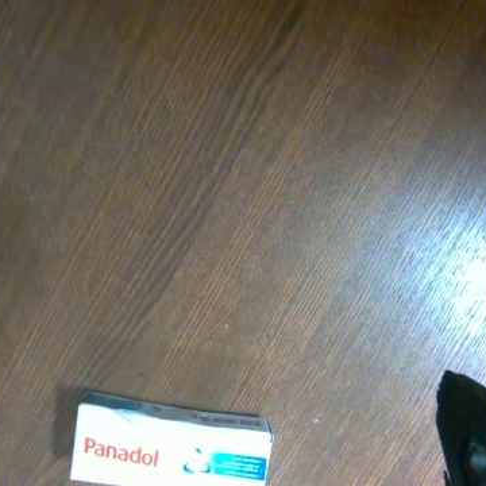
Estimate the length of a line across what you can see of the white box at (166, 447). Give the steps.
True size ≈ 11.9 cm
Opposite edges: (76, 435), (267, 461)
Size in the image = √((267 − 76)² + (461 − 435)²) = 193 px
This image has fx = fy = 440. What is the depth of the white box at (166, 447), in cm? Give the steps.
Depth = focal length × true size / size in the image = 440 × 11.9 / 193 = 27.1 cm
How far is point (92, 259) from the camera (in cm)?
29.5
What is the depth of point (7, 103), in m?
0.292
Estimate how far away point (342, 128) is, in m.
0.283
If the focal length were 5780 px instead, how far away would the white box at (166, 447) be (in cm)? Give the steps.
Depth = focal length × true size / size in the image = 5780 × 11.9 / 193 = 356.4 cm
